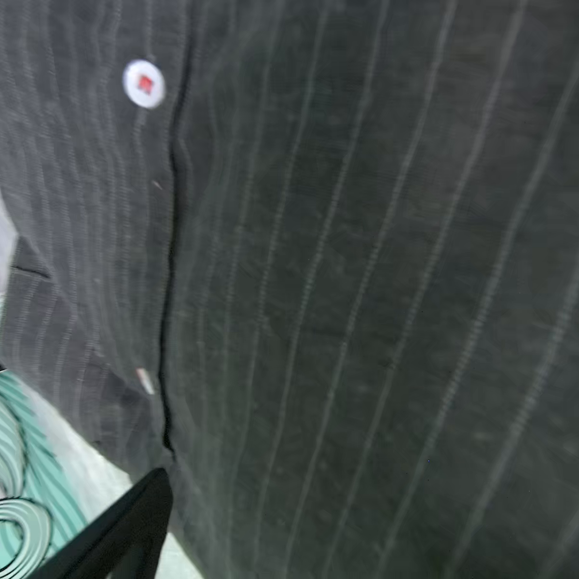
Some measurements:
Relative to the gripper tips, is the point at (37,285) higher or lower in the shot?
higher
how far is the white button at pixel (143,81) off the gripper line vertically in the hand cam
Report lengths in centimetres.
up 9.9 cm
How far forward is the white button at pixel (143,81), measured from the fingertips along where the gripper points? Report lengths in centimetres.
5.8 cm
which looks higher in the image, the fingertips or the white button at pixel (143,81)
the white button at pixel (143,81)
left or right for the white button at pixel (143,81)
left
